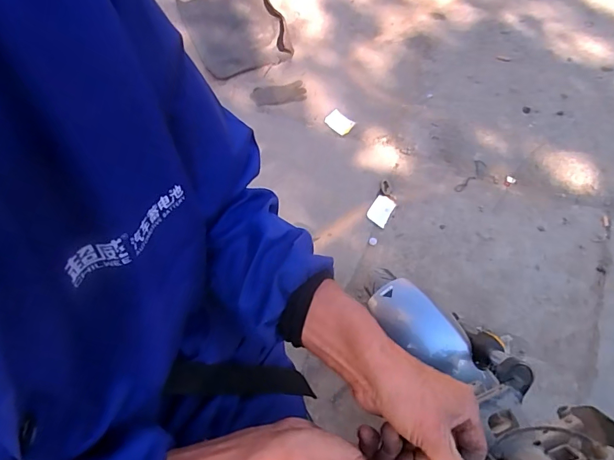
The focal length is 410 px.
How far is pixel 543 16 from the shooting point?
1478 millimetres

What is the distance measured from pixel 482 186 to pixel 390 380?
1020 mm

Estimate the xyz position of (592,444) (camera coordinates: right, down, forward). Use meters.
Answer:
(0.260, 0.196, 0.365)

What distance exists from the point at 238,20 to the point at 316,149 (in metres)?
0.664

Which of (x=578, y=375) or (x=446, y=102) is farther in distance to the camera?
(x=446, y=102)

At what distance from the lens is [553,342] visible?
38.85 inches

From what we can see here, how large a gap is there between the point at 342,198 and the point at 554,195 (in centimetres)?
61.2

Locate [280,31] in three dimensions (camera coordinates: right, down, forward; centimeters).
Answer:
(-9.2, -70.4, 146.9)

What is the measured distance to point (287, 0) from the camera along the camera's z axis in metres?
1.561

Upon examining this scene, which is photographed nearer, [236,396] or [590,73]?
[236,396]

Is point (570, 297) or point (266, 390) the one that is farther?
point (570, 297)

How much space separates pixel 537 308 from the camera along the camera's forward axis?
1038mm

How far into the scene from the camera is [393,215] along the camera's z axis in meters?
1.196

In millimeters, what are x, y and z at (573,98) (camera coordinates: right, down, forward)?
(864, -426, 1300)

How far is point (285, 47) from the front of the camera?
146.1cm

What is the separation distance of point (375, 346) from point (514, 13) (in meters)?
1.609

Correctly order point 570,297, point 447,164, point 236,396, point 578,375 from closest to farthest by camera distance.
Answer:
point 236,396 → point 578,375 → point 570,297 → point 447,164

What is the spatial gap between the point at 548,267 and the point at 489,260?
152 mm

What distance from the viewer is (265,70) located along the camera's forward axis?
146.2cm

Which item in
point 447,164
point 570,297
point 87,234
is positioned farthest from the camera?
point 447,164

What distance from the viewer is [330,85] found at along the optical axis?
1432mm

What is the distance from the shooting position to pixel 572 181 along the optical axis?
3.876ft

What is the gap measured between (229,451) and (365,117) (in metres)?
1.183
